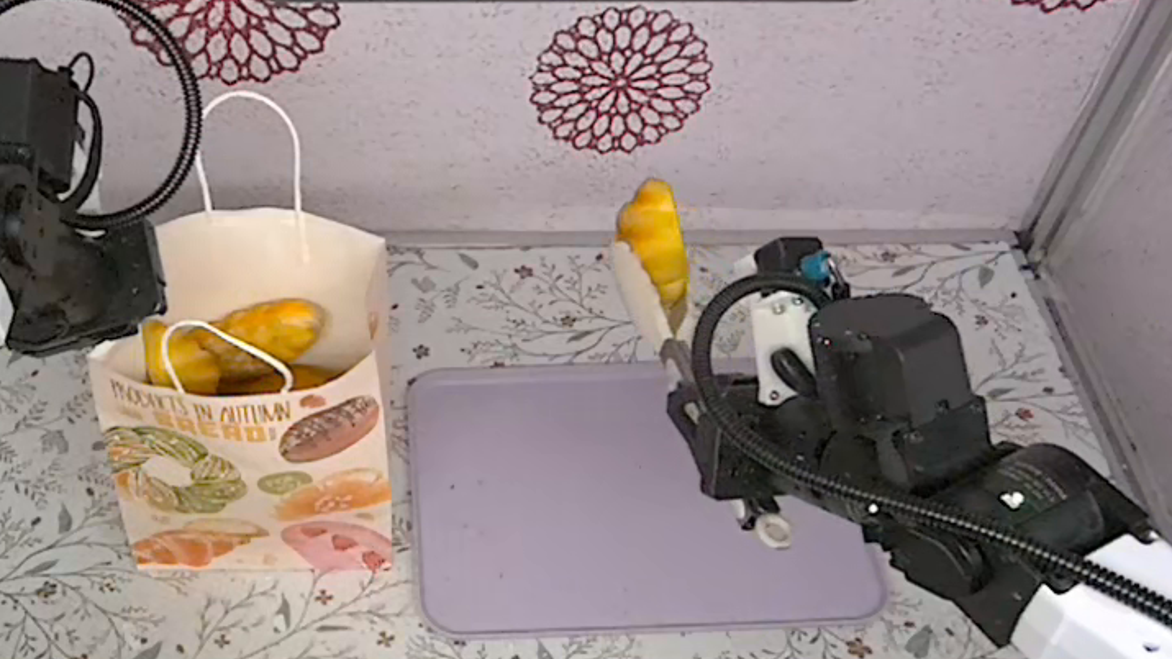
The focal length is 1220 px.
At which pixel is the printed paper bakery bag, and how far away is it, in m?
(208, 476), 0.871 m
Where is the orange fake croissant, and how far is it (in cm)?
(284, 323), 92.3 cm
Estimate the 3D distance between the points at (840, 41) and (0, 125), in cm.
79.3
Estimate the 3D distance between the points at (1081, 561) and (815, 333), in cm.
15.2
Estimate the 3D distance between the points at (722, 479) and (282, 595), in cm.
42.8
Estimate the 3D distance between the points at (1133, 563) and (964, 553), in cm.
6.4
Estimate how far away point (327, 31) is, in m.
1.099
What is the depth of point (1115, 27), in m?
1.095
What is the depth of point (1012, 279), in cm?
122.4
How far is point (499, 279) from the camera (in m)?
1.210
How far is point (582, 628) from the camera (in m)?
0.963
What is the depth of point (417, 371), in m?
1.135
